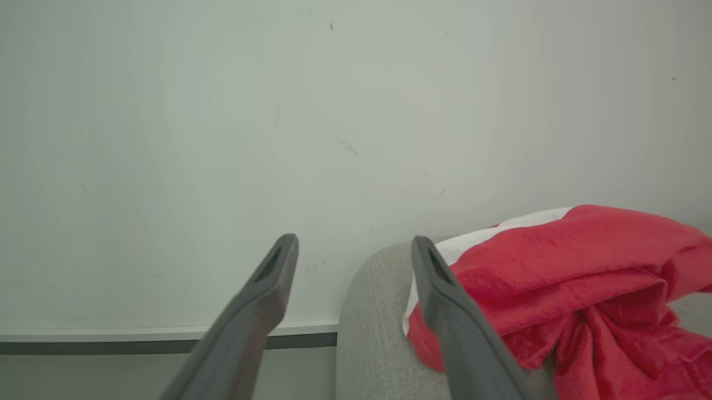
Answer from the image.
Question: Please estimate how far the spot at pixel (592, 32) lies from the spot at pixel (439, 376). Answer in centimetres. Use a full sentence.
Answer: The actual distance between the spot at pixel (592, 32) and the spot at pixel (439, 376) is close to 53.1 cm.

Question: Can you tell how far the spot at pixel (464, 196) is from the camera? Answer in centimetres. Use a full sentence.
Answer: Looking through the camera, the spot at pixel (464, 196) is about 51.9 cm away.

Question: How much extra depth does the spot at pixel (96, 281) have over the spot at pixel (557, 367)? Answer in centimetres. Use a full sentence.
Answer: Taking the spot at pixel (557, 367) as the reference, the spot at pixel (96, 281) is farther away by 33.7 cm.

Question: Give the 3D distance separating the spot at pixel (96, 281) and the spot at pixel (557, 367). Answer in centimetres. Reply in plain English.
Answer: Straight-line distance, the spot at pixel (96, 281) to the spot at pixel (557, 367): 68.6 cm.

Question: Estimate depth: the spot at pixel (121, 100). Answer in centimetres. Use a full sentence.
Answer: Seen from the camera, the spot at pixel (121, 100) lies at a depth of 41.4 cm.

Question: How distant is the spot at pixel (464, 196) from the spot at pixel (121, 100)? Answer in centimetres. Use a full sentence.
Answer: The estimated distance from the spot at pixel (464, 196) to the spot at pixel (121, 100) is 54.9 cm.

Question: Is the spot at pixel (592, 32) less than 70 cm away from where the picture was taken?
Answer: Yes.

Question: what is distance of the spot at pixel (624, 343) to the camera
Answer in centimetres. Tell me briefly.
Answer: The spot at pixel (624, 343) sits 15.5 cm from the camera.

